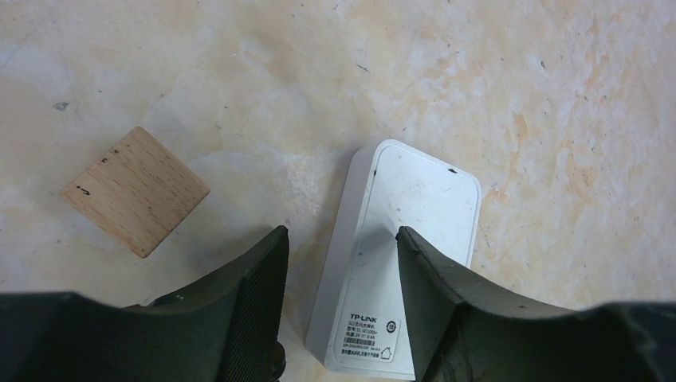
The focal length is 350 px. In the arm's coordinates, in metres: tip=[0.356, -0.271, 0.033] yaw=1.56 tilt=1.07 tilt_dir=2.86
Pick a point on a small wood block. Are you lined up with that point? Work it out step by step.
Small wood block: pixel (137, 192)
Where the gripper would land if it went straight down: (343, 235)
Offset right in the image: about -0.077 m
Offset up in the image: about 0.012 m
Image right, in the arm's axes = (cos(yaw), sin(yaw)) = (cos(1.56), sin(1.56)) = (0.011, 1.000)
Image up, in the arm's axes = (-sin(yaw), cos(yaw)) = (-1.000, 0.011)
Move = offset right * image right + offset up * image up = -0.077 * (0.011, 1.000) + 0.012 * (-1.000, 0.011) = (-0.013, -0.077) m
Goal = tip + move = (0.356, -0.271) + (-0.013, -0.077) = (0.343, -0.348) m
Length of the move = sqrt((-0.013)^2 + (-0.077)^2) = 0.078 m
Lined up (within 0.02 m)? 0.078 >= 0.02, so no
